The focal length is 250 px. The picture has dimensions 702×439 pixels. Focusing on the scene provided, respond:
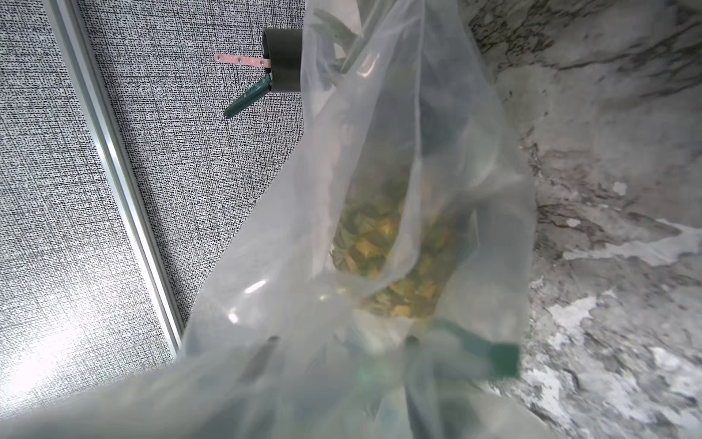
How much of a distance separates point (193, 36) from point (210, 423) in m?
0.577

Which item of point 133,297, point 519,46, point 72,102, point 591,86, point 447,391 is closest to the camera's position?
point 591,86

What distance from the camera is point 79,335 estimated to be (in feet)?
1.759

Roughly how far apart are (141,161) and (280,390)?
52.6cm

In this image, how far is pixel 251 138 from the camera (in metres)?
0.546

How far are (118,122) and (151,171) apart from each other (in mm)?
93

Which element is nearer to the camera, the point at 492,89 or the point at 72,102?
the point at 492,89

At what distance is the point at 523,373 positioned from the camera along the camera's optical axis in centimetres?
16.8

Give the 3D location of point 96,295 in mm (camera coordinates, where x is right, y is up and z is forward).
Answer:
(-525, -164, 523)

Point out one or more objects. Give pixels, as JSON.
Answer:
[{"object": "pineapple", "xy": [387, 247]}]

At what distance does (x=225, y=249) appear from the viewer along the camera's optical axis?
608 mm

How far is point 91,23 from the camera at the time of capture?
0.406 meters

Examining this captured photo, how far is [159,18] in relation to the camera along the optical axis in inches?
17.10

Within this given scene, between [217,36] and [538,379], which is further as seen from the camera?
[217,36]

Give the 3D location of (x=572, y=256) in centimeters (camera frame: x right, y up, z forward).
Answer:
(12.3, -2.2, 13.1)

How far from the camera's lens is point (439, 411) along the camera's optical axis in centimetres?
6.2

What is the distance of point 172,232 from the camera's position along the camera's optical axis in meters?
0.547

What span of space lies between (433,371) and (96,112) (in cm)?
60.1
